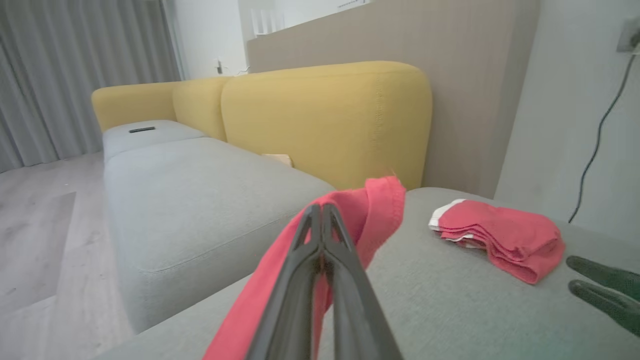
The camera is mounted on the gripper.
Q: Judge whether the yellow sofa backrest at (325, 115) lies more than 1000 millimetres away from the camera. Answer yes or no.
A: no
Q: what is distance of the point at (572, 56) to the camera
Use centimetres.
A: 68.3
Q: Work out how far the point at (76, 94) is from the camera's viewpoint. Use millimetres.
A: 2459
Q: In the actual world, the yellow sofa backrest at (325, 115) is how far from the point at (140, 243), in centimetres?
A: 58.4
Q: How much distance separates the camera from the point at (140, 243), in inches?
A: 19.7
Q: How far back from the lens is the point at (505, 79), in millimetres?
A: 662
